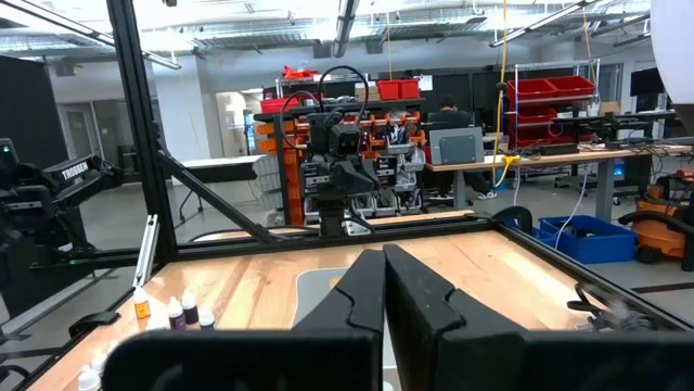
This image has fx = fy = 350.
Q: I need to know which of the point at (659, 301) and the point at (590, 22) is farther from the camera. Format: JSON
A: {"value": "point at (590, 22)"}
Q: Range to the point at (392, 26) (feet)? Format: JSON
A: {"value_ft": 15.3}
Q: Find the depth of the point at (230, 193). Use feet. Format: JSON
A: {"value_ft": 13.4}
Q: hey which is further back, the point at (473, 194) or the point at (470, 36)
Format: JSON
A: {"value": "point at (470, 36)"}
Q: depth from camera for the point at (459, 39)
Use feet. Format: JSON
A: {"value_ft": 15.8}
Q: What's the distance between the point at (590, 22) and the point at (470, 36) (feet)? Format: JSON
A: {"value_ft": 5.2}
